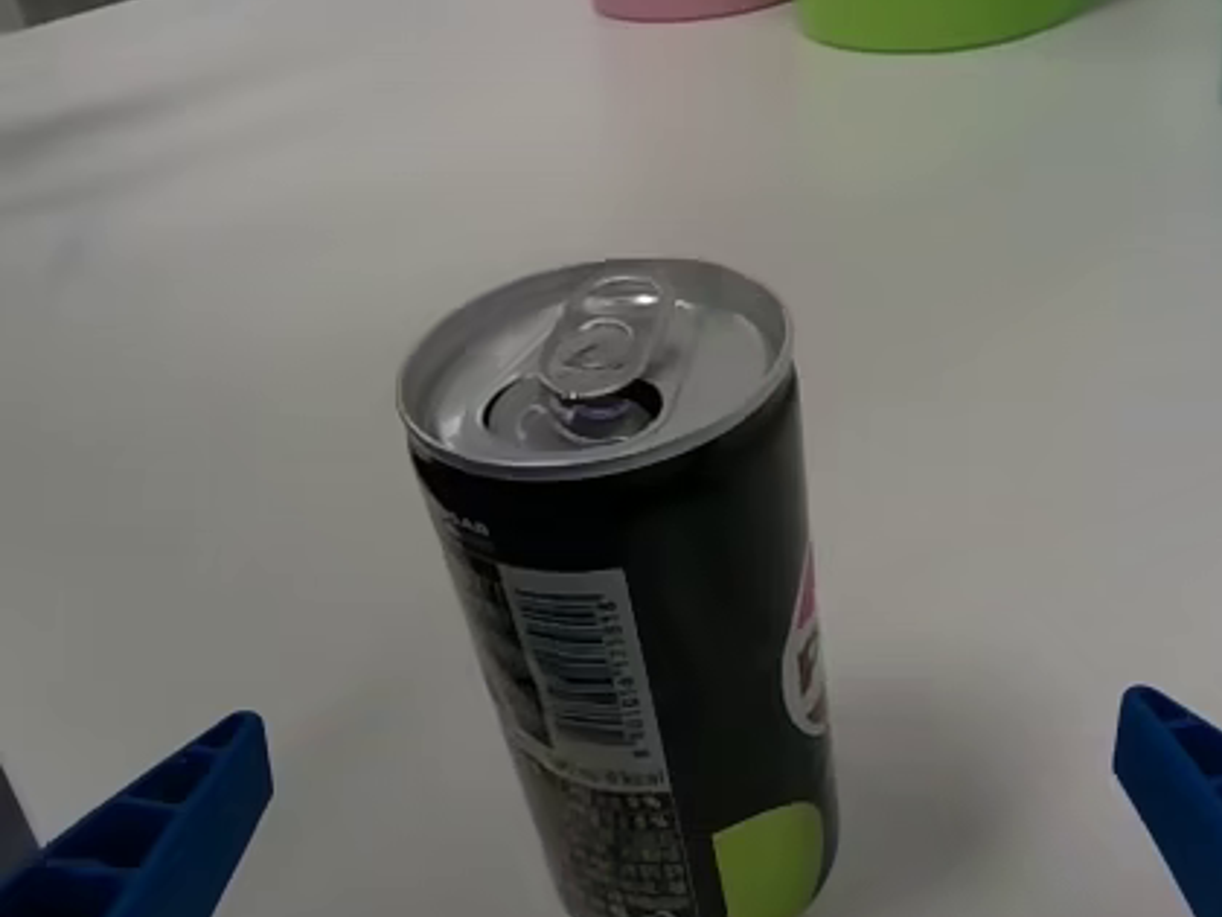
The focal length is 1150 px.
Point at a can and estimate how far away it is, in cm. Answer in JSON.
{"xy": [618, 507], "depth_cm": 13.0}
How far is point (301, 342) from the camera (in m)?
0.39
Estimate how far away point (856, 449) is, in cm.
29.3
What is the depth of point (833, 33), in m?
0.57
